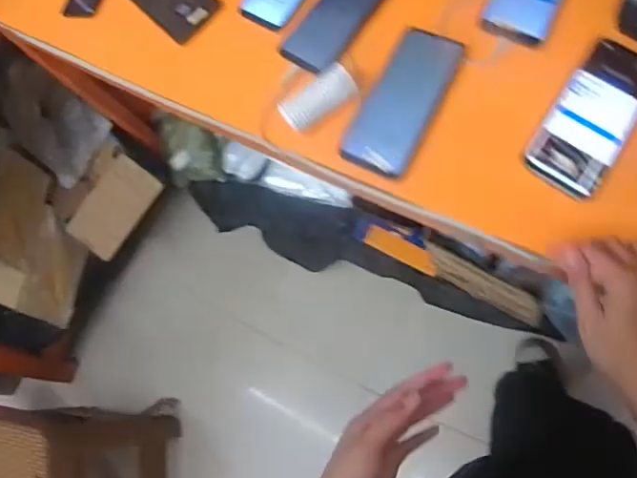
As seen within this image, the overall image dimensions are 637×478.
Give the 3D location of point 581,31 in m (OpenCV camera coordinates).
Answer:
(0.278, -0.210, 0.547)

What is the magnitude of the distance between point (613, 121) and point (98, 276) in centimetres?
135.3

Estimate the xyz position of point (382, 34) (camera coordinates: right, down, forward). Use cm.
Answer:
(7.1, -22.7, 62.8)

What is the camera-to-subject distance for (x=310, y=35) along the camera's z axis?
65.2 centimetres

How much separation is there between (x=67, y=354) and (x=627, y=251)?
1.54 metres

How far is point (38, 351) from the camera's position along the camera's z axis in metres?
1.48

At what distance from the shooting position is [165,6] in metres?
0.75

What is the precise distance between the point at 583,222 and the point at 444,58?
0.753 ft

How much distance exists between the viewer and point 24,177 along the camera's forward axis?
1.31 metres

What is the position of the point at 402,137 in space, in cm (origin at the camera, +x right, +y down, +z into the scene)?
(8.5, -10.2, 58.5)

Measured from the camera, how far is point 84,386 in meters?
1.64

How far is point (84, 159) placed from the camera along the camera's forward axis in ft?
4.62

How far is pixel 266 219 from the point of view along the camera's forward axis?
1371 millimetres

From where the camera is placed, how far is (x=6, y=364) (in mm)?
1412

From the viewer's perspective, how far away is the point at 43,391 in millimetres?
1627
